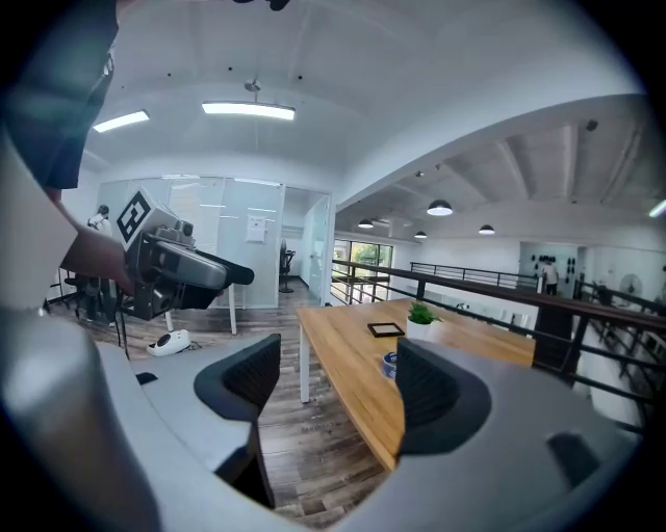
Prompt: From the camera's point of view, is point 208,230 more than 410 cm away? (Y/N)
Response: N

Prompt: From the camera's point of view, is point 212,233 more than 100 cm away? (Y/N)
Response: Y

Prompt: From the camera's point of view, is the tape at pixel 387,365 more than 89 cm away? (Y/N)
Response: N

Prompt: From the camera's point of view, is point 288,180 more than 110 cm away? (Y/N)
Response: Y

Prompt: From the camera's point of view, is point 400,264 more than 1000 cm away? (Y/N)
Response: N

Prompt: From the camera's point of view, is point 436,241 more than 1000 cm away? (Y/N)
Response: N

